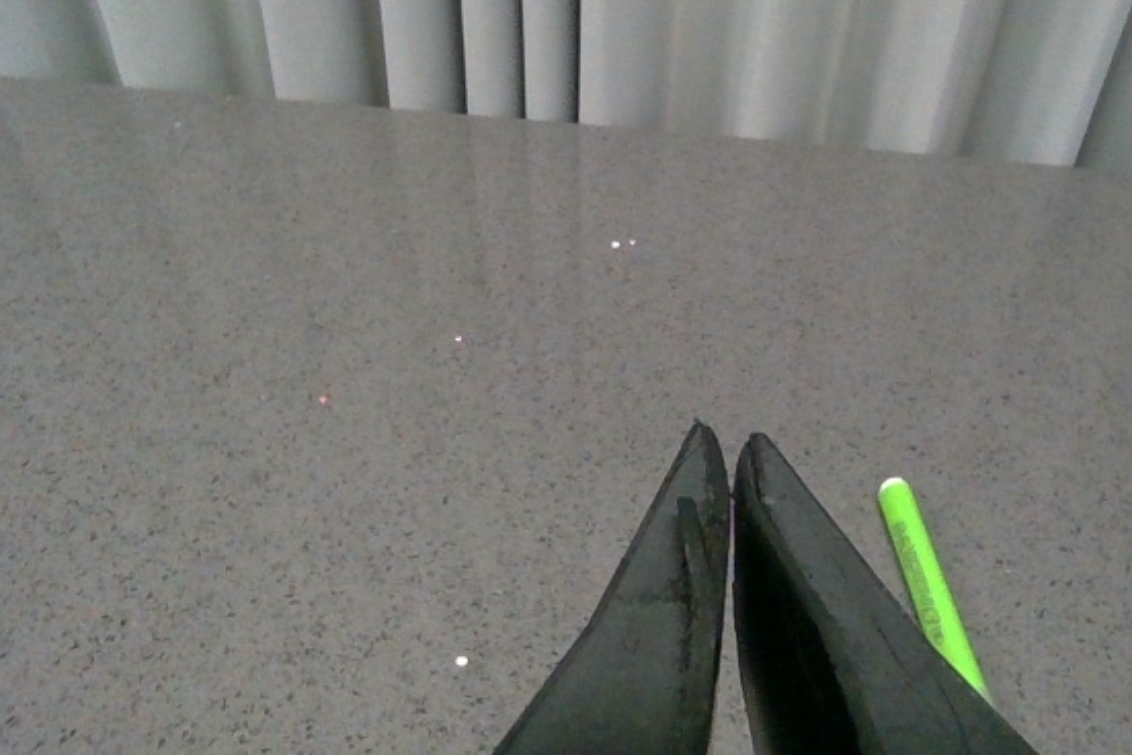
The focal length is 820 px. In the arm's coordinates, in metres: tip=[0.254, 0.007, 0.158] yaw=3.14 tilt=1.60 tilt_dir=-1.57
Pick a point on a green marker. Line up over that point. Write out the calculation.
Green marker: at (936, 610)
Where the gripper would land: below the image
Error right in the image ≈ 0.108 m
Error up in the image ≈ 0.139 m
Image right, in the arm's axes = (cos(yaw), sin(yaw)) = (cos(3.14), sin(3.14)) = (-1.000, 0.002)
Image up, in the arm's axes = (-sin(yaw), cos(yaw)) = (-0.002, -1.000)
Move = error right * image right + error up * image up = 0.108 * (-1.000, 0.002) + 0.139 * (-0.002, -1.000) = (-0.108, -0.139) m
Target = tip + move = (0.254, 0.007) + (-0.108, -0.139) = (0.146, -0.132) m
Distance to move = sqrt((-0.108)^2 + (-0.139)^2) = 0.176 m
Lined up already (within 0.02 m)? 0.176 >= 0.02, so no
